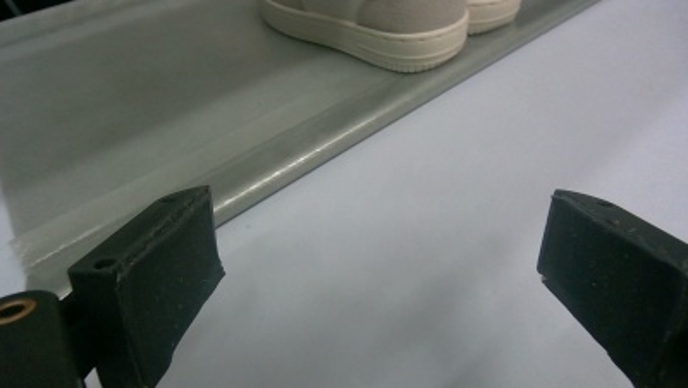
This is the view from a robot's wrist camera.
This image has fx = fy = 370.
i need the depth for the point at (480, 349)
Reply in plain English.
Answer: Along the camera's viewing axis, the point at (480, 349) is 11.7 cm out.
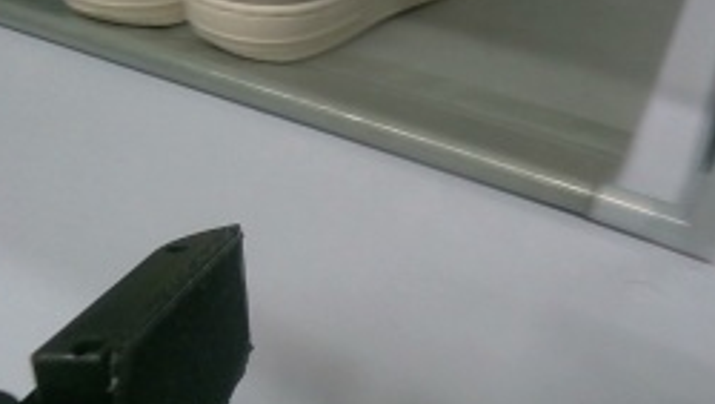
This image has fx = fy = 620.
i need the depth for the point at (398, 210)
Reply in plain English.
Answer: Along the camera's viewing axis, the point at (398, 210) is 18.2 cm out.
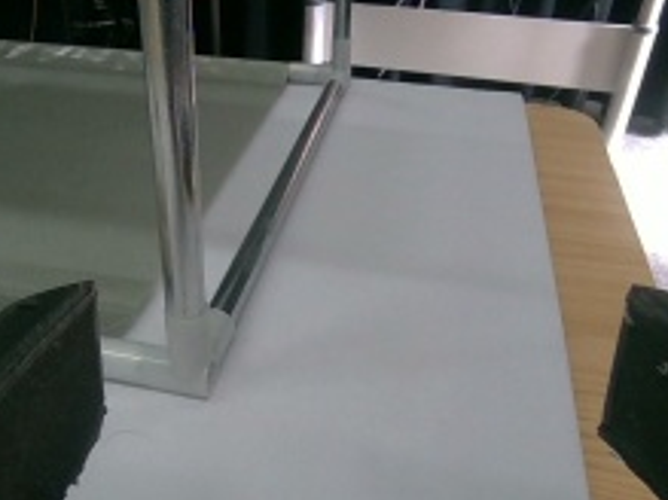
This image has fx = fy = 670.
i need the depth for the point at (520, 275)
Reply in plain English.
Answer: Along the camera's viewing axis, the point at (520, 275) is 23.9 cm out.
